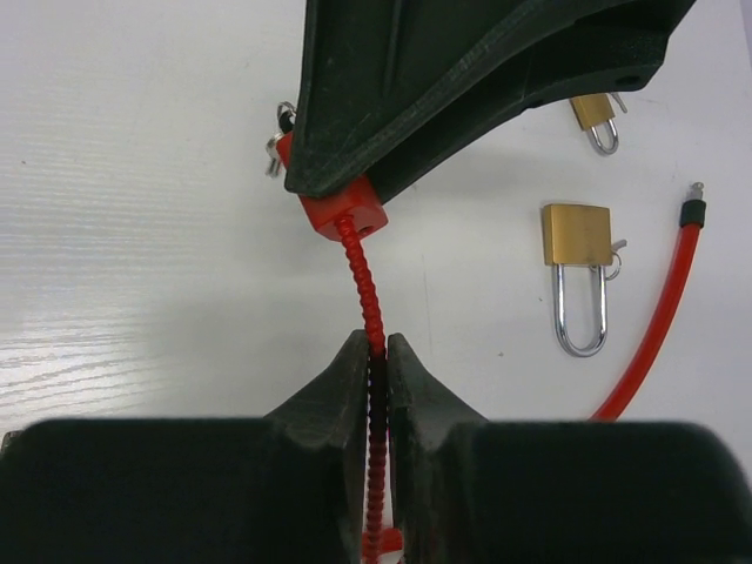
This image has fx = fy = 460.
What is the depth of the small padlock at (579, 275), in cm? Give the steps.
Real span ≈ 11.4 cm
Edges: (576, 204), (583, 356)
Apparent span = sqrt((583 - 576)^2 + (356 - 204)^2) = 152 px
Depth = focal length * real span / apparent span = 460 * 11.4 / 152 = 34.5 cm
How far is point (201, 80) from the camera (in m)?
0.256
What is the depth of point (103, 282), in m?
0.223
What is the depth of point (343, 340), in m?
0.270
